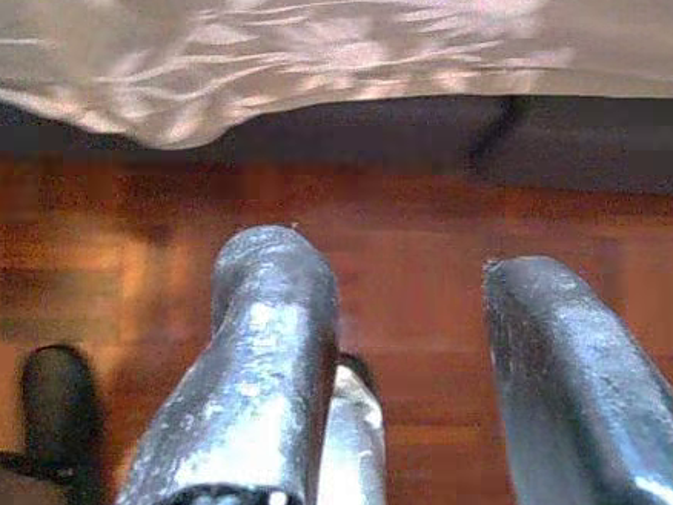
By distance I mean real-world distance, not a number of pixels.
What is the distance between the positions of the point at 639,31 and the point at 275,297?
12.44 inches

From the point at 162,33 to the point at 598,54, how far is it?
0.234 meters

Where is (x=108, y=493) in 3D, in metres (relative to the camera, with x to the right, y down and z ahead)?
(-0.236, 0.251, 0.662)

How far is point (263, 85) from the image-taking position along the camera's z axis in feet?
1.194

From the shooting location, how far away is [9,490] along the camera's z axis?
0.497 meters

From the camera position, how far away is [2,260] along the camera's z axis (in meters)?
0.680

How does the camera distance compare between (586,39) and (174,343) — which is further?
(174,343)

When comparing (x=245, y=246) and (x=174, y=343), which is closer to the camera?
(x=245, y=246)

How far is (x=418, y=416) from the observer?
0.674 meters

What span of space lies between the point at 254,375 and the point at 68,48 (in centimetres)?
30.2

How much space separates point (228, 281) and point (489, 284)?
1.64 inches

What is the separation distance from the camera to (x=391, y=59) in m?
0.345

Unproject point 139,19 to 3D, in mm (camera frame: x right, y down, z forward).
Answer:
(-94, -111, 299)

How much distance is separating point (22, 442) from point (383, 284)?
1.353 feet

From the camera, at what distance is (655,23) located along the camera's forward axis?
1.006 ft

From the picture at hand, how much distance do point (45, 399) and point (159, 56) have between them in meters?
0.460

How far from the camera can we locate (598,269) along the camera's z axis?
27.07 inches

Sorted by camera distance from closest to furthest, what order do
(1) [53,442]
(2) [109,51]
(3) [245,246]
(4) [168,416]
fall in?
(4) [168,416] < (3) [245,246] < (2) [109,51] < (1) [53,442]

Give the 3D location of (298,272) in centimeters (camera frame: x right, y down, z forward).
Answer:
(-0.5, 0.3, 8.2)

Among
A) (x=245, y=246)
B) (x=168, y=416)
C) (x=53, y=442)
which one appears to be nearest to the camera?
(x=168, y=416)

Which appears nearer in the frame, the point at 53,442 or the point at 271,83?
the point at 271,83

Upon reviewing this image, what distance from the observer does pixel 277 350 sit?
2.55 inches

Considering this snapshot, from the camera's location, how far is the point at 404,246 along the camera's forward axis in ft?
2.243
